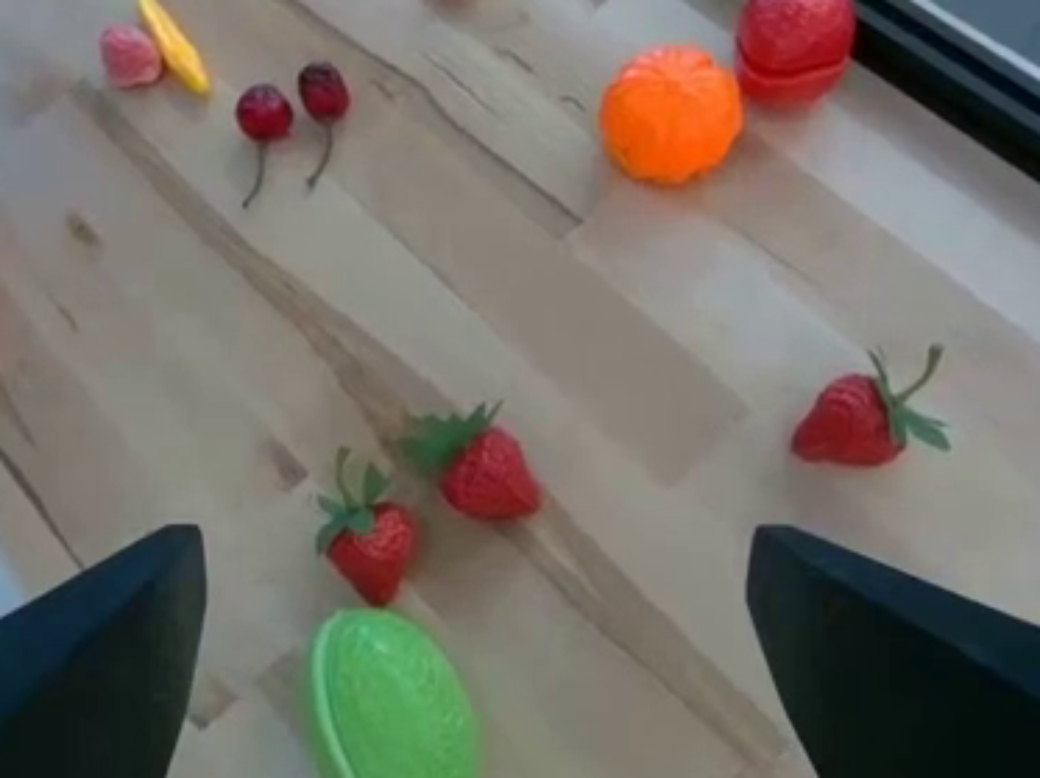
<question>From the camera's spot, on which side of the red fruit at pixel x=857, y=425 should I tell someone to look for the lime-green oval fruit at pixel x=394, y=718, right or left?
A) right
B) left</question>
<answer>B</answer>
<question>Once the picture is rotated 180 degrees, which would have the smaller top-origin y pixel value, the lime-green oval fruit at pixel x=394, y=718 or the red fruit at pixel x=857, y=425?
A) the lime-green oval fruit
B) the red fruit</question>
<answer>A</answer>
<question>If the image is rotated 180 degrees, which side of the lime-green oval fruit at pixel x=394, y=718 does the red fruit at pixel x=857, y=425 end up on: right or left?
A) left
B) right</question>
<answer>A</answer>
